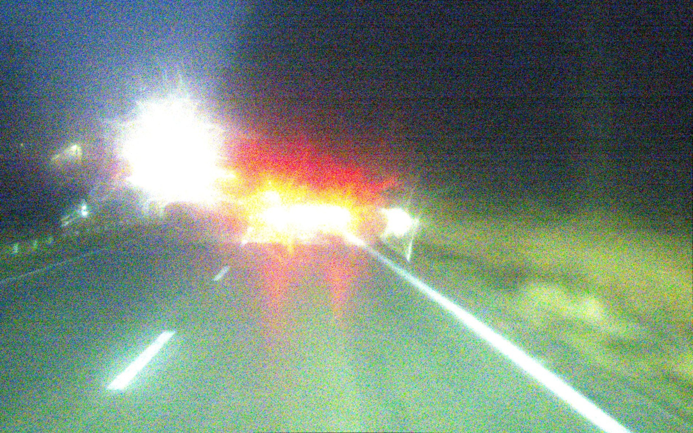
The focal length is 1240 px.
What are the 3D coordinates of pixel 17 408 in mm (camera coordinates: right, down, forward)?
(-2347, 1402, 8894)

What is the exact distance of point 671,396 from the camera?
8689 mm

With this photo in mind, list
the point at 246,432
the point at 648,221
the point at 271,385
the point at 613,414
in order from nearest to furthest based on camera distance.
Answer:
the point at 246,432
the point at 613,414
the point at 271,385
the point at 648,221

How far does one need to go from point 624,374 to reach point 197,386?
3.36 m

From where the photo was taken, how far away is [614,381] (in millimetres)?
9552

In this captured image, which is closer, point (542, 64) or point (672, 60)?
point (672, 60)

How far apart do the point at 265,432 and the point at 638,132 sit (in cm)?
1706

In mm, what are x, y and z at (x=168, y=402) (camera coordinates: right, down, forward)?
(-1293, 1395, 9106)

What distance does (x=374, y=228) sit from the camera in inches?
1162

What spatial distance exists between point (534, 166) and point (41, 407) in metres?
30.6

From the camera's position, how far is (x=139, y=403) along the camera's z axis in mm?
9148

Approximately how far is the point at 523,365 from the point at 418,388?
162cm

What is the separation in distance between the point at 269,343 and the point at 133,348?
1.43 m

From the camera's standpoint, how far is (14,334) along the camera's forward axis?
13.1 m

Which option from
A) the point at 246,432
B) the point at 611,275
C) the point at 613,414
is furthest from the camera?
the point at 611,275

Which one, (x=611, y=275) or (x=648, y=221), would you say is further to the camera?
(x=648, y=221)

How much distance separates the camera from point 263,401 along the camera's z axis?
8.99 m

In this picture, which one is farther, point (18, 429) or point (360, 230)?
point (360, 230)

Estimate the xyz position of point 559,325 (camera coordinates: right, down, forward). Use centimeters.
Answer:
(222, 115, 1270)

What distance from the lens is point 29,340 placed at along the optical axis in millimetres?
12796

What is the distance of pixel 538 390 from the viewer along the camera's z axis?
969cm

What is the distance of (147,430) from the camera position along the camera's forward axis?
7.94m

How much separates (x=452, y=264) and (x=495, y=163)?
70.6ft
